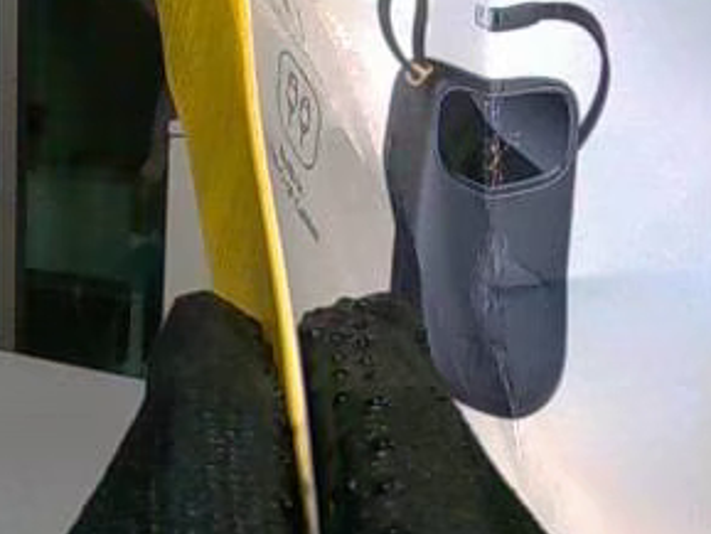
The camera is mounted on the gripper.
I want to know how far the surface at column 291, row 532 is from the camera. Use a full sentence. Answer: The surface at column 291, row 532 is at a depth of 68 mm.
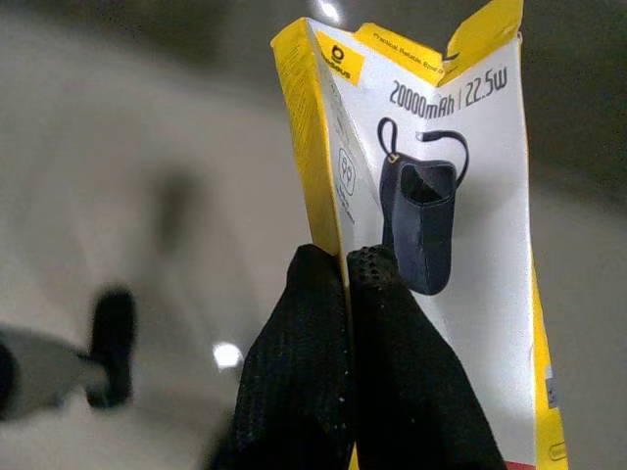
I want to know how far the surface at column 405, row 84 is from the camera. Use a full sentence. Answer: The surface at column 405, row 84 is at a depth of 143 mm.
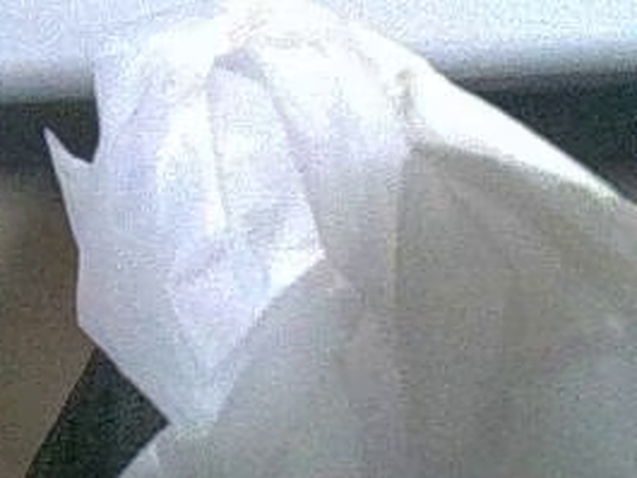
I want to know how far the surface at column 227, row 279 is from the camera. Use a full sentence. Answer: The surface at column 227, row 279 is at a depth of 77 mm.
